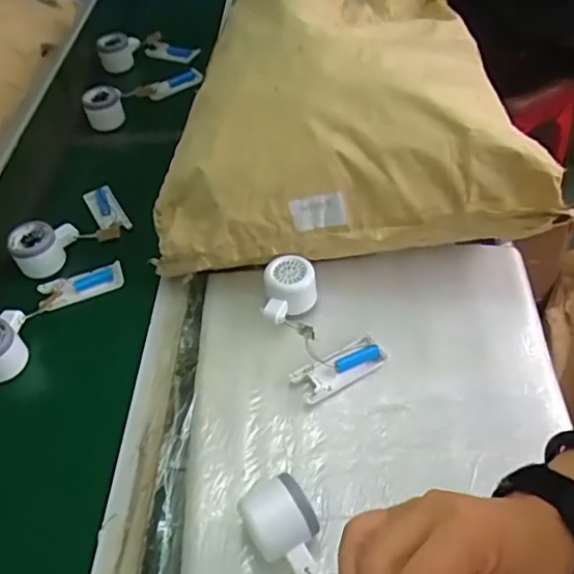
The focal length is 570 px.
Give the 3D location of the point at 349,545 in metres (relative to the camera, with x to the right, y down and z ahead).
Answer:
(0.034, 0.139, 0.308)

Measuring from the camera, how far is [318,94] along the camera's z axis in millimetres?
611

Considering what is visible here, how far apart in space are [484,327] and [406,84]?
0.916 feet

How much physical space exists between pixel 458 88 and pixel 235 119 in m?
0.250

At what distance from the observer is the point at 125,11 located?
1415 millimetres

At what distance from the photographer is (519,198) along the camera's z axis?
583mm

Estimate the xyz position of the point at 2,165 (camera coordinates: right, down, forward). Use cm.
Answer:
(-46.6, -19.9, 94.0)

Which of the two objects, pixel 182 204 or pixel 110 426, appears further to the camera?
pixel 110 426

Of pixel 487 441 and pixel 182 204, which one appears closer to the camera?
pixel 487 441

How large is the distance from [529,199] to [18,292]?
613 millimetres

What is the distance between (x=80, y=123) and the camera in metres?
0.961

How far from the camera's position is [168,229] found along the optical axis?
2.206ft

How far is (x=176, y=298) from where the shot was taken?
0.702 metres

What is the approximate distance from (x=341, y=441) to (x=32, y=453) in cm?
45.1

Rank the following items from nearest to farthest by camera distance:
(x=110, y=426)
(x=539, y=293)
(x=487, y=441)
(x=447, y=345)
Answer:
(x=487, y=441) < (x=447, y=345) < (x=110, y=426) < (x=539, y=293)

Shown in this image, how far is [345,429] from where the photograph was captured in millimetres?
570

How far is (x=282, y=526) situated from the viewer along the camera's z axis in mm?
472

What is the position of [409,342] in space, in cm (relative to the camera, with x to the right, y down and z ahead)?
(13.5, 6.1, 63.2)

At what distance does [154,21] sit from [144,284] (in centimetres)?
93.4

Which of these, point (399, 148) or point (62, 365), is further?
point (62, 365)

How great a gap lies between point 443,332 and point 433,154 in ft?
0.647

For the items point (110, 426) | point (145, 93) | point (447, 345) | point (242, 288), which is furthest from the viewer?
point (145, 93)

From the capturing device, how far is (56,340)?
0.705 meters
